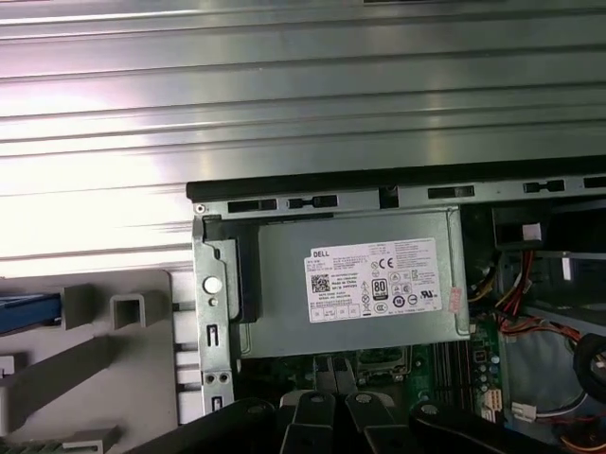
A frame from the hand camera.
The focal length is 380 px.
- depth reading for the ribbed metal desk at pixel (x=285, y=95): 38.0 centimeters
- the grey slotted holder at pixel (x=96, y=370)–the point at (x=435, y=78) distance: 43.7 centimeters
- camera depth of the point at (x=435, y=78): 38.5 centimeters
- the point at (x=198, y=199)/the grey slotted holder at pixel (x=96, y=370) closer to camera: the point at (x=198, y=199)
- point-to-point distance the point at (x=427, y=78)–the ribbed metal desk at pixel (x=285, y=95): 14.8 centimeters
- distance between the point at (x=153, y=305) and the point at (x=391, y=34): 35.9 centimeters
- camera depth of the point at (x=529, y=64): 38.9 centimeters
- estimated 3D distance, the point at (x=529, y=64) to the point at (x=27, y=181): 52.9 centimeters
